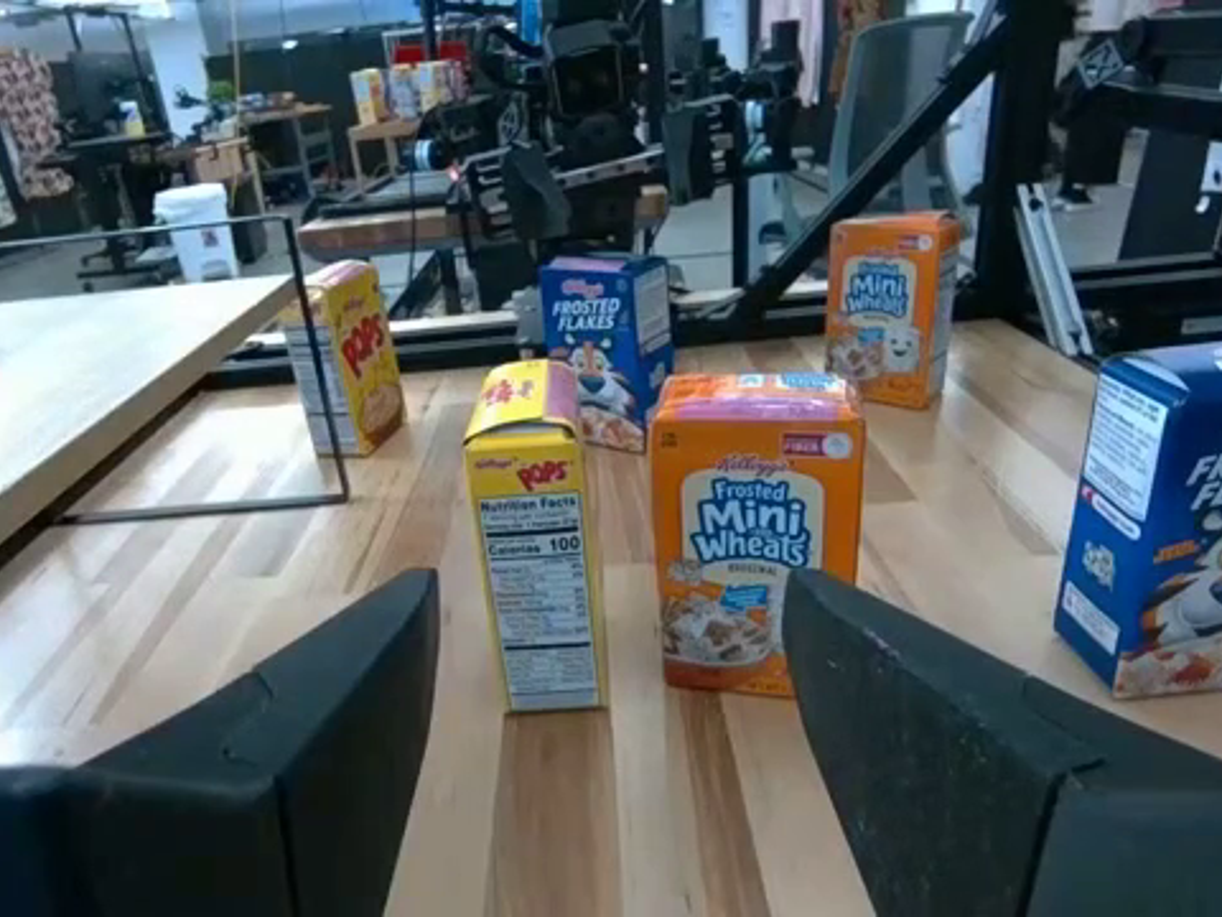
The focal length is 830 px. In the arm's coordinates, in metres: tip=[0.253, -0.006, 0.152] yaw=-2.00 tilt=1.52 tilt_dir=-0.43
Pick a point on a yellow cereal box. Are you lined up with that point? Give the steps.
Yellow cereal box: at (523, 444)
Going straight down, the gripper lands: below the image
Offset right in the image ≈ -0.024 m
Offset up in the image ≈ 0.173 m
Image right, in the arm's axes = (cos(yaw), sin(yaw)) = (cos(-2.00), sin(-2.00)) = (-0.416, -0.909)
Image up, in the arm's axes = (-sin(yaw), cos(yaw)) = (0.909, -0.416)
Move = offset right × image right + offset up × image up = -0.024 × (-0.416, -0.909) + 0.173 × (0.909, -0.416) = (0.167, -0.050) m
Target = tip + move = (0.253, -0.006) + (0.167, -0.050) = (0.420, -0.056) m
Distance to move = √(0.167² + (-0.050)²) = 0.174 m
Lined up (within 0.02 m)? 0.174 ≥ 0.02, so no
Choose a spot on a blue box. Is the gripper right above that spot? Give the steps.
Blue box: at (607, 319)
Going straight down, the gripper lands: below the image
Offset right in the image ≈ 0.019 m
Offset up in the image ≈ 0.420 m
Image right, in the arm's axes = (cos(yaw), sin(yaw)) = (cos(-2.00), sin(-2.00)) = (-0.416, -0.909)
Image up, in the arm's axes = (-sin(yaw), cos(yaw)) = (0.909, -0.416)
Move = offset right × image right + offset up × image up = 0.019 × (-0.416, -0.909) + 0.420 × (0.909, -0.416) = (0.374, -0.192) m
Target = tip + move = (0.253, -0.006) + (0.374, -0.192) = (0.627, -0.198) m
Distance to move = √(0.374² + (-0.192)²) = 0.420 m
Lined up (within 0.02 m)? 0.420 ≥ 0.02, so no
